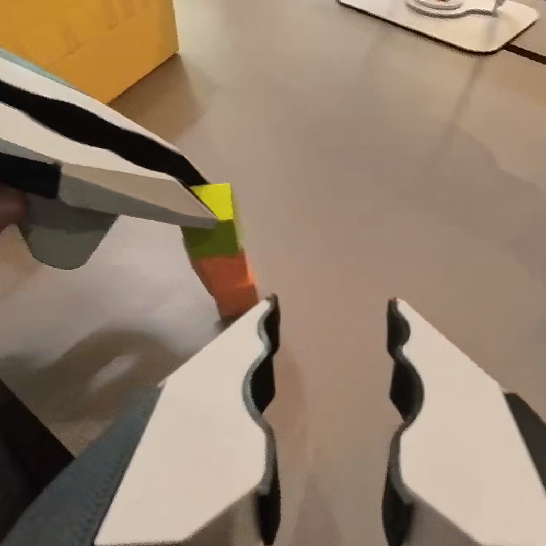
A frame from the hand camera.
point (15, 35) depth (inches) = 13
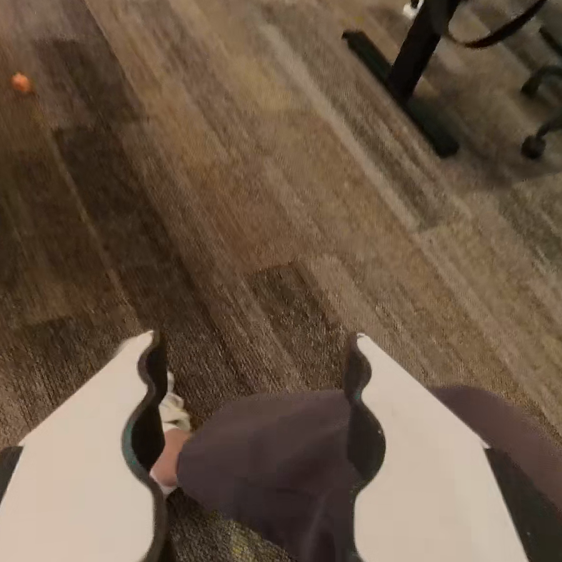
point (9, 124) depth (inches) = 47
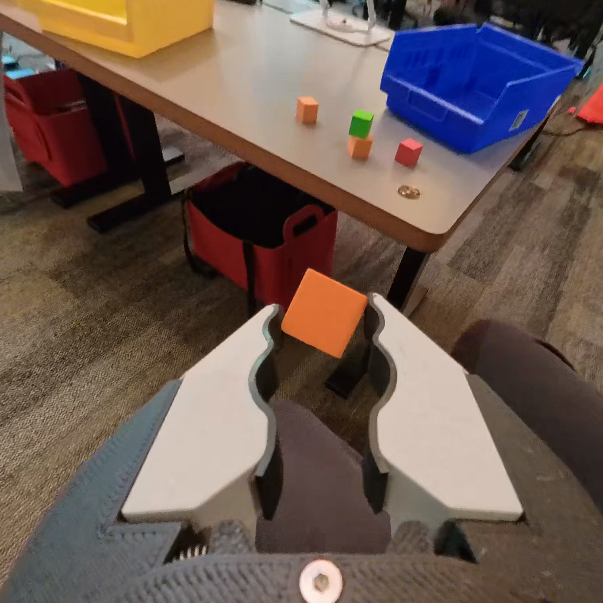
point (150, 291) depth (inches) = 47
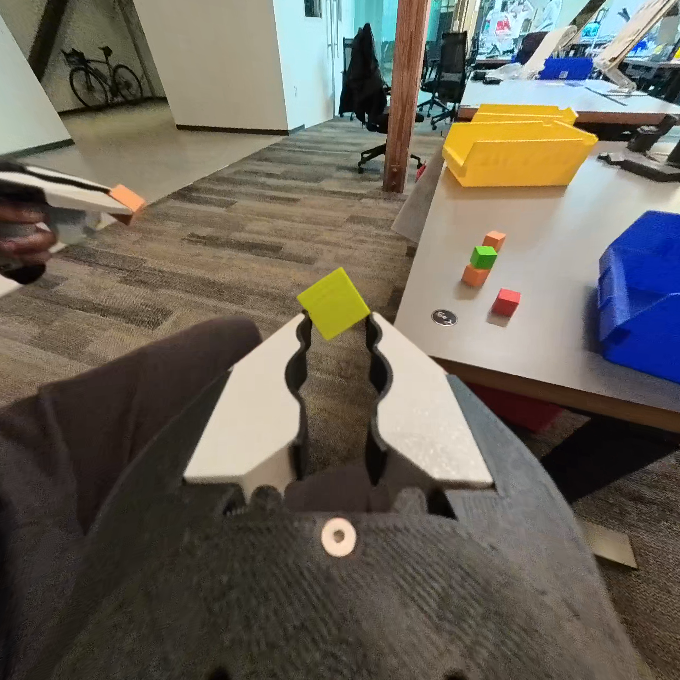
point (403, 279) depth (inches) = 63
